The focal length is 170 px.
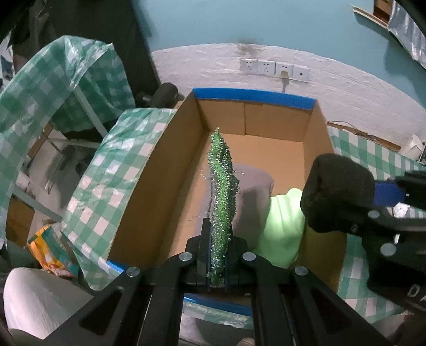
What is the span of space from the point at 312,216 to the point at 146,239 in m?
0.20

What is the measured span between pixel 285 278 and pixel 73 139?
1053 mm

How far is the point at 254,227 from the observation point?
0.741ft

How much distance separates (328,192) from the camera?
0.08 metres

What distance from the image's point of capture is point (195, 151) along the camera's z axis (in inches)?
13.36

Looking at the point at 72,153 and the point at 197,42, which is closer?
the point at 197,42

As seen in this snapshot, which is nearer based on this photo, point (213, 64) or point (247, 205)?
point (247, 205)

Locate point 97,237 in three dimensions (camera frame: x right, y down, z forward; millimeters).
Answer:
(-232, 126, 266)

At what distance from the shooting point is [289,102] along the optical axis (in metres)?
0.25

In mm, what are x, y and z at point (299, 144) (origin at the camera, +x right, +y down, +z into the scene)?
(179, -61, 317)

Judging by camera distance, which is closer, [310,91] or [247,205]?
[247,205]

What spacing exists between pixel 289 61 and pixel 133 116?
0.71m

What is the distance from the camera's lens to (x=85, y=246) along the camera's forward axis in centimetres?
24.7

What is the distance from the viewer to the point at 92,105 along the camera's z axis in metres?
0.42

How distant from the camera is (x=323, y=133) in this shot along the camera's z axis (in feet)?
0.66

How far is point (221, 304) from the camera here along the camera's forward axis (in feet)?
0.35

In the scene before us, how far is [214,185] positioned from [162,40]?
3.076 feet
